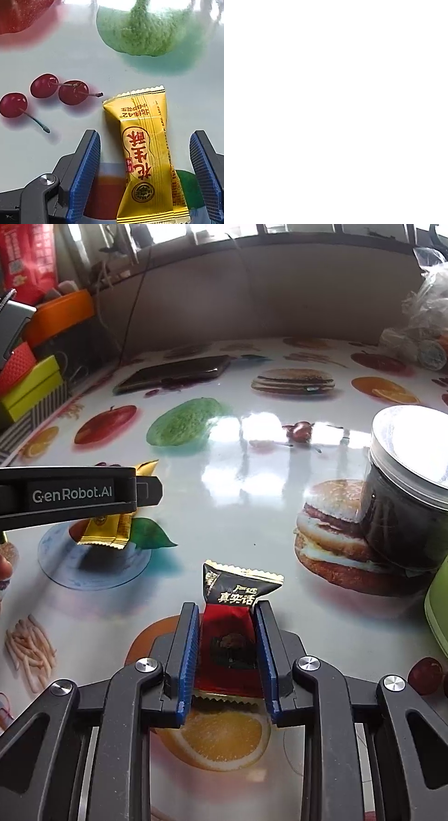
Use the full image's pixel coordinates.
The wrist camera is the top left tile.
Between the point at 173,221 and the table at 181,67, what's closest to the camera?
The point at 173,221
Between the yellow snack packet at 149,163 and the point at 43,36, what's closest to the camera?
The yellow snack packet at 149,163
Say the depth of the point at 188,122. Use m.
Approximately 0.138 m
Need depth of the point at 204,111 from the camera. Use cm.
Approximately 14.1 cm
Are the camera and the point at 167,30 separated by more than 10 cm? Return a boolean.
True
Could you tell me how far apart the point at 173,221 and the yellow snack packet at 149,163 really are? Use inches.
Approximately 1.3 in
